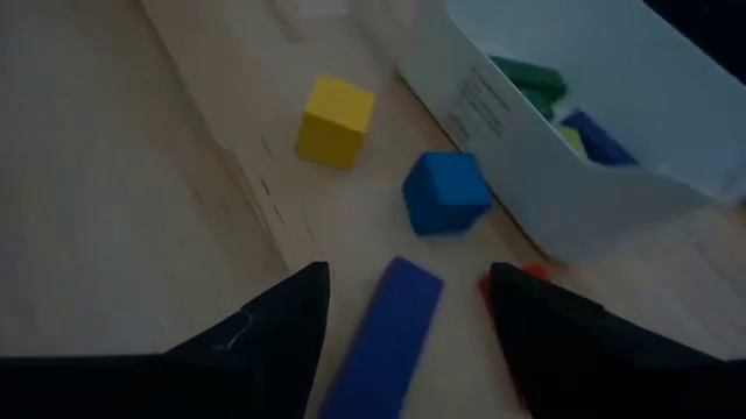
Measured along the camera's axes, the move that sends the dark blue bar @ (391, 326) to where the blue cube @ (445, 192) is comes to 2.5 cm to the right, 5.1 cm up and 2.7 cm forward.
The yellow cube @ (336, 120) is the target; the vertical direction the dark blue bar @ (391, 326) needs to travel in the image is up.
